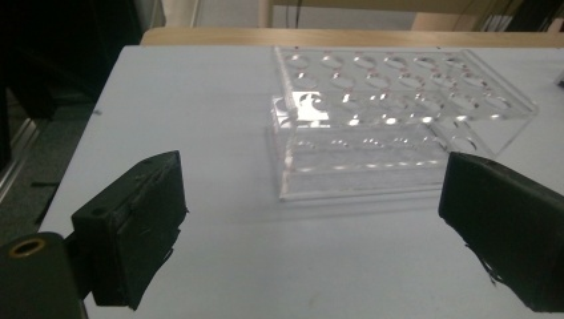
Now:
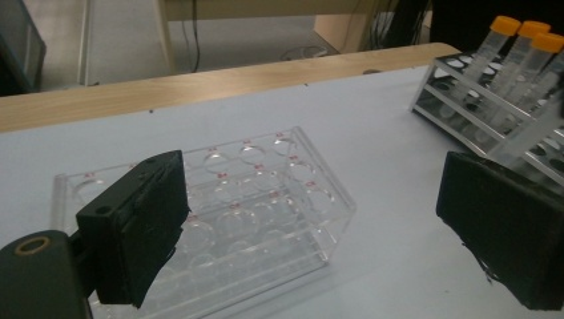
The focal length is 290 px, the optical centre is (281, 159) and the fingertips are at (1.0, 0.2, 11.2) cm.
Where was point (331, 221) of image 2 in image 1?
[501, 118]
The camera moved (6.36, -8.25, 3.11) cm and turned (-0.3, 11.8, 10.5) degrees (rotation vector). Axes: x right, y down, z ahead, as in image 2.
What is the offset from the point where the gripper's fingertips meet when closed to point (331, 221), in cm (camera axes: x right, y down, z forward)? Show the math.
Match in image 1: (501, 118)
Lens distortion: small
Without the rotation = (501, 118) rotated by (0.3, -11.8, -10.5) degrees = (410, 91)
Shift in y = 91 - 221 = -130 px
Pixels from centre = 91 - 159 = -68 px
Depth = (focal length * move down - pixels from centre * move ahead) / shift = (290 * (-8.25) - (-68) * 3.11) / (-130) = (-2392.5 - (-211.48)) / (-130) = -2181.02 / (-130) = 16.8 cm
Right of the camera = (x - centre x) * depth / focal length = (331 - 281) * 16.8 / 290 = 2.9 cm
Down from the camera = (y - centre y) * depth / focal length = (221 - 159) * 16.8 / 290 = 3.6 cm
From the fingertips = (right, down, depth) - fingertips = (2.9, 3.6, 16.8) - (1.0, 0.2, 11.2) = (1.9, 3.4, 5.6) cm
Between the fingers? no
